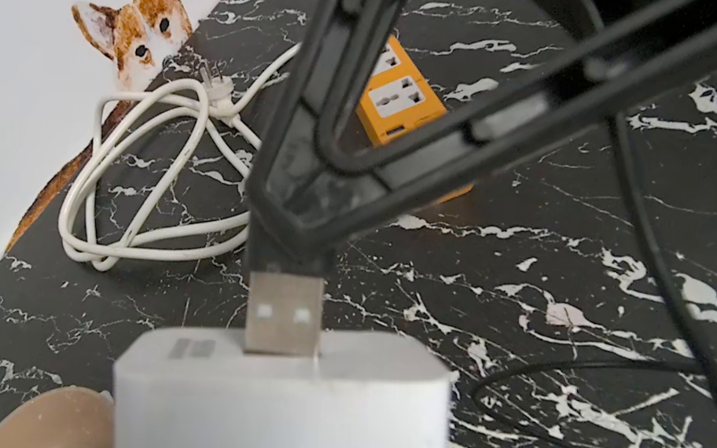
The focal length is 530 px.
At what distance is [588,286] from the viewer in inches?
12.15

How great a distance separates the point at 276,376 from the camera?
0.230ft

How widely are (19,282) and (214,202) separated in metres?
0.185

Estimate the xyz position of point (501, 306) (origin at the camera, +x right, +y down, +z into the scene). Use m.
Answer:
(0.077, 0.043, 0.312)

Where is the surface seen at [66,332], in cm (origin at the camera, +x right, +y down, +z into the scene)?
(-22.2, 7.7, 37.1)

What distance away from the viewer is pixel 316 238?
0.074 metres

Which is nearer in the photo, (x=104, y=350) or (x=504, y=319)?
(x=504, y=319)

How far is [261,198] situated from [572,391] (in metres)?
0.247

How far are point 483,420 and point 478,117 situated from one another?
233mm

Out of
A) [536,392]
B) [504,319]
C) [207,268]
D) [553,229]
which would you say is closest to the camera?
[536,392]

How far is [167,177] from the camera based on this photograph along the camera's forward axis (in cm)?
37.6

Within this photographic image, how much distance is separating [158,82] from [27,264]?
9.46 inches

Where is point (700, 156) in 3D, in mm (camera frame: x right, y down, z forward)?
(197, -37, 345)

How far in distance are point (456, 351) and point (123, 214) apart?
0.303 meters

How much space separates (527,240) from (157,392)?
0.970 ft

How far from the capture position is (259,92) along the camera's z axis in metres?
0.500

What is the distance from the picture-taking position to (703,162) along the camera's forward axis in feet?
1.125

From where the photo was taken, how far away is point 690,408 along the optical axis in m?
0.263

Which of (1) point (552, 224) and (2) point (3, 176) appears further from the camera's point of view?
(2) point (3, 176)

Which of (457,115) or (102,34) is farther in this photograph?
(102,34)

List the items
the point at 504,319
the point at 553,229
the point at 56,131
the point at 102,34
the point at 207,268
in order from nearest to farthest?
the point at 504,319 → the point at 553,229 → the point at 207,268 → the point at 56,131 → the point at 102,34

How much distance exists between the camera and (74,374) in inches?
13.61

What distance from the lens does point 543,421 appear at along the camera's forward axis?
0.887 ft
